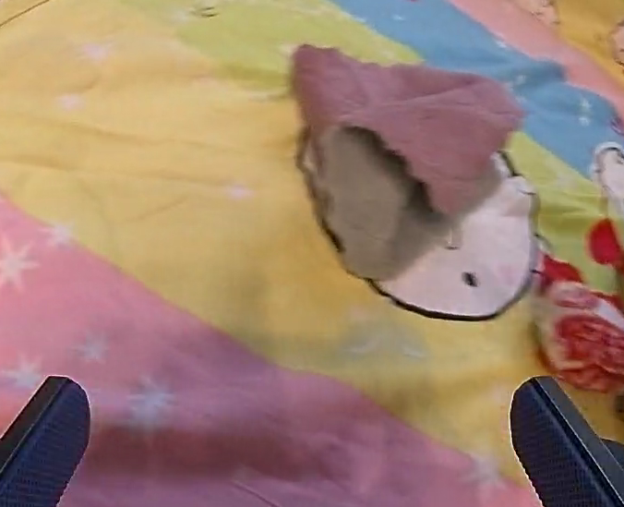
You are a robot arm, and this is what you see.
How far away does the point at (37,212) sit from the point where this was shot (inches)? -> 7.1
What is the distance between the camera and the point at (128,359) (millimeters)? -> 173
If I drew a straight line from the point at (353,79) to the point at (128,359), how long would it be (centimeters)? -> 15.5
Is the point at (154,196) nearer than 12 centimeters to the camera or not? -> no
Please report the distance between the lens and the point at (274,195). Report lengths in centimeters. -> 23.8
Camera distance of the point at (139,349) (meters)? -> 0.176
